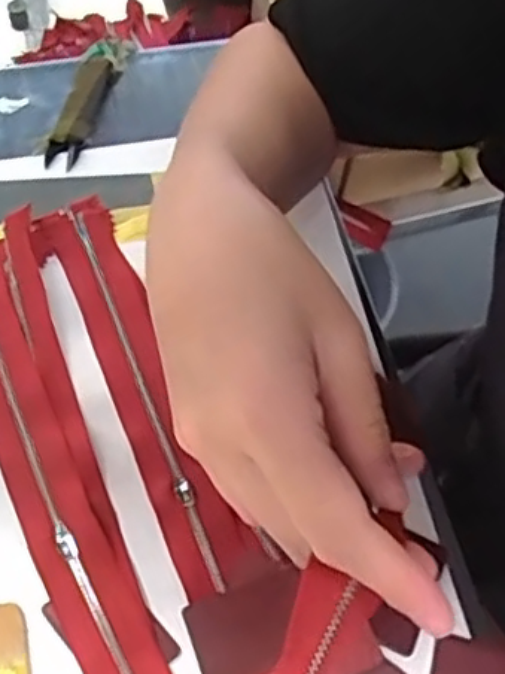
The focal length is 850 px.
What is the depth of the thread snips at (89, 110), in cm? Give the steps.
Edge pixels: (116, 37), (47, 168)
Actual span ≈ 9.0 cm
Span in pixels = sqrt((116 - 47)^2 + (168 - 37)^2) = 148 px
Distance from the camera = focal length * actual span / span in pixels = 850 * 9.0 / 148 = 51.7 cm
